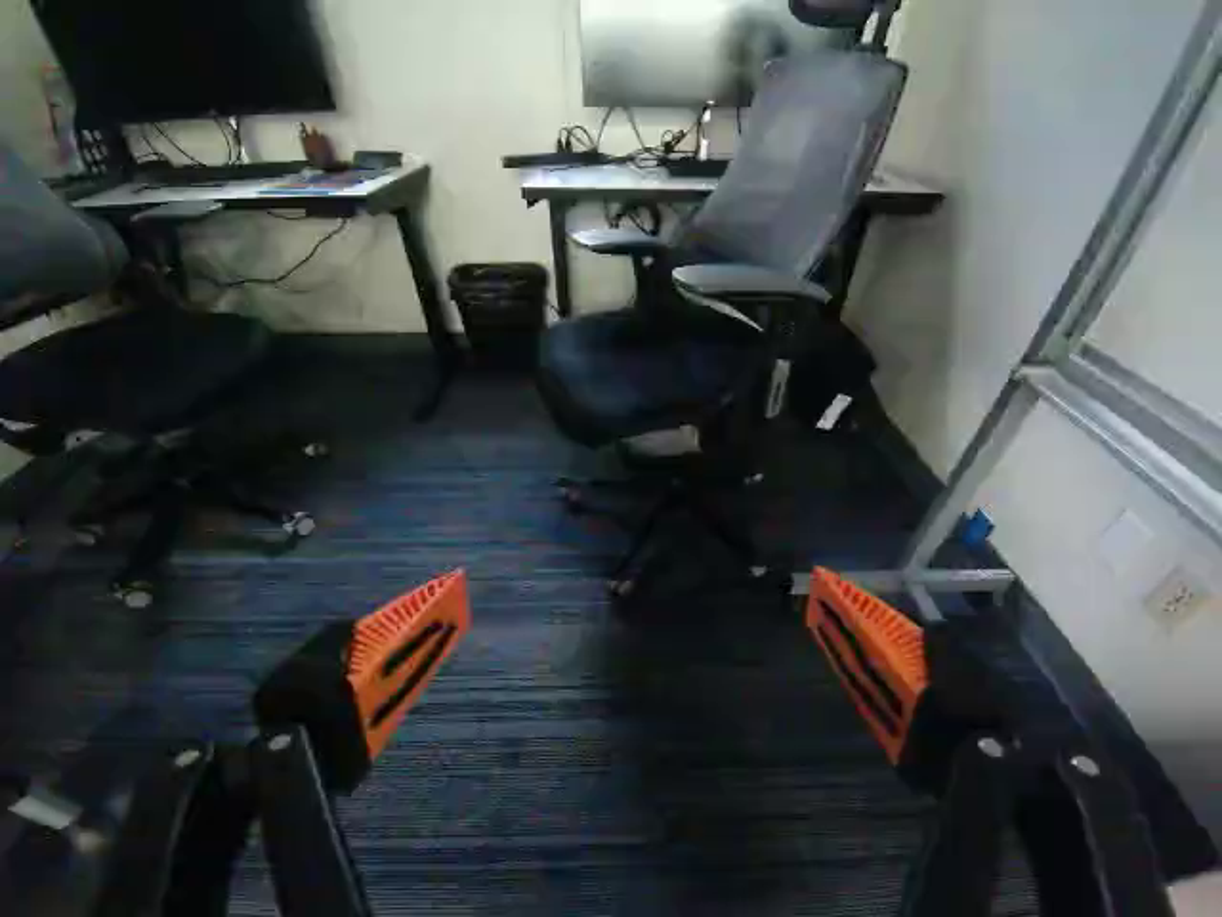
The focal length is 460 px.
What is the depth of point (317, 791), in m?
0.09
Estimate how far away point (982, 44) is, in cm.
113.2
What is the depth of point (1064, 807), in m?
0.09
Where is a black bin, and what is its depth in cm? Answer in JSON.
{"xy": [503, 308], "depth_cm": 179.9}
